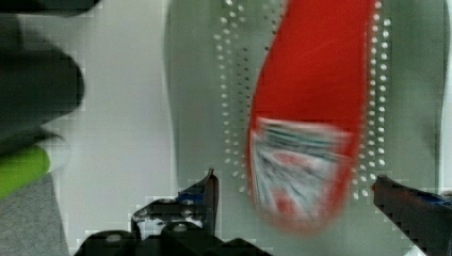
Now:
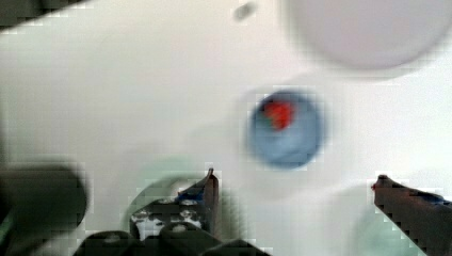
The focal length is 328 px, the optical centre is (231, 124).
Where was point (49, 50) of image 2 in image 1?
out of view
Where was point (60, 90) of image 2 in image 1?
out of view
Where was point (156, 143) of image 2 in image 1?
out of view
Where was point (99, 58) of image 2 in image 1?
out of view
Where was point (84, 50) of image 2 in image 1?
out of view
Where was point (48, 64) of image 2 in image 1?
out of view
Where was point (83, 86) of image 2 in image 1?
out of view
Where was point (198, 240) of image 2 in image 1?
on the gripper
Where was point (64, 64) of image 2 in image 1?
out of view
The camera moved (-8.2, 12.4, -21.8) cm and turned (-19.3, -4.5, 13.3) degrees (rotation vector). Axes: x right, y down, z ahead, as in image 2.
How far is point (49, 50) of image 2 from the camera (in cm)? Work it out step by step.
Same point in image 1: out of view, so can't triangulate
Depth by eye: about 43.8 cm
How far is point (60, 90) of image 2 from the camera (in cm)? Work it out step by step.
Same point in image 1: out of view, so can't triangulate
Depth by eye: about 44.8 cm
